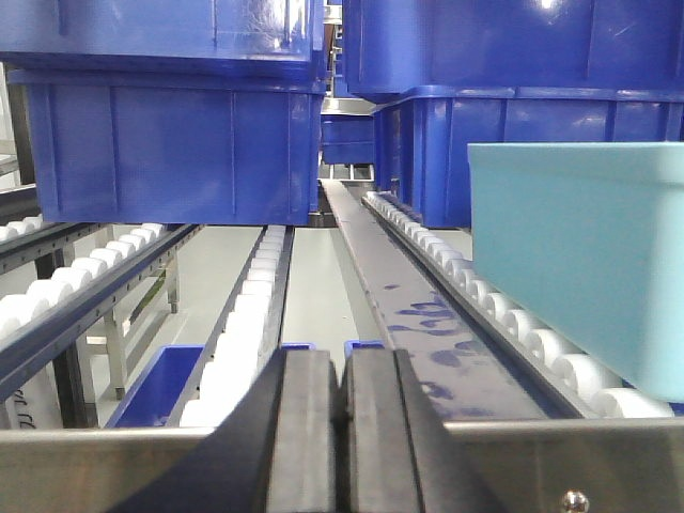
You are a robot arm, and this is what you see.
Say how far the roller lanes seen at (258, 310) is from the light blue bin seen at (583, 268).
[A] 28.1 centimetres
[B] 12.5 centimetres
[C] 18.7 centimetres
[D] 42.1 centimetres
[C]

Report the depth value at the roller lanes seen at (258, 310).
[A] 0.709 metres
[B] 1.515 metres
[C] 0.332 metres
[C]

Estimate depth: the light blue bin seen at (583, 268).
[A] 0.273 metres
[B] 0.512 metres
[A]

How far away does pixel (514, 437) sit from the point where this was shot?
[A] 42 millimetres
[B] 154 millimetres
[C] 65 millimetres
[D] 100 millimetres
[B]

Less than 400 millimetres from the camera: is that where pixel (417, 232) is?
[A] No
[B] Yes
[A]

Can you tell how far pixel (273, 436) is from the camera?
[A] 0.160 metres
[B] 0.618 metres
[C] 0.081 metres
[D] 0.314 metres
[C]

